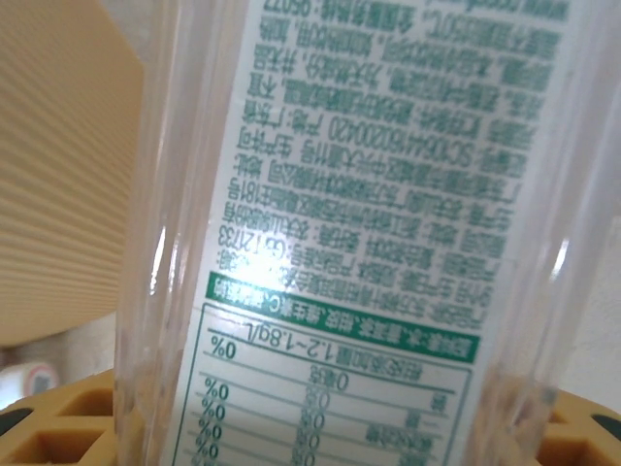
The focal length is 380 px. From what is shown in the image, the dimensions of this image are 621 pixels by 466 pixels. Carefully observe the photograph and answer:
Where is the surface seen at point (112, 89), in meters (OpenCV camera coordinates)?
(-0.093, -0.067, 0.180)

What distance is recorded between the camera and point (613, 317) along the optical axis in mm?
203

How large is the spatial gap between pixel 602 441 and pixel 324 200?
53mm

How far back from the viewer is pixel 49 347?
0.820 feet

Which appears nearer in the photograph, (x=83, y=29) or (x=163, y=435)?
(x=163, y=435)

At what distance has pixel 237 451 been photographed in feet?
0.183

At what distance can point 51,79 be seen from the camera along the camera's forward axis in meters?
0.137

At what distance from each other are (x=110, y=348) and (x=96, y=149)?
0.464 ft

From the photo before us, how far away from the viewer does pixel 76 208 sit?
0.162m

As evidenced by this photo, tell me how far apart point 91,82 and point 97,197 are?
0.049 meters

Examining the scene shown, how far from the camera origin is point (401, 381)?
2.14 inches

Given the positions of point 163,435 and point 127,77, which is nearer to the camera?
point 163,435

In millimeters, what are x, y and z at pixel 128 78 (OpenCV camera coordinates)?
(-100, -85, 212)

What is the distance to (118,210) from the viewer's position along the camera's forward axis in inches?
7.35

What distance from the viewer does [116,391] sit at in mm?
68

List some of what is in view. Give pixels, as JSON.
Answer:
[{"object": "clear bottle", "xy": [330, 194]}]

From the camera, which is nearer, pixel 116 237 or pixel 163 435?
pixel 163 435

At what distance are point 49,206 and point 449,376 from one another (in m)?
0.159
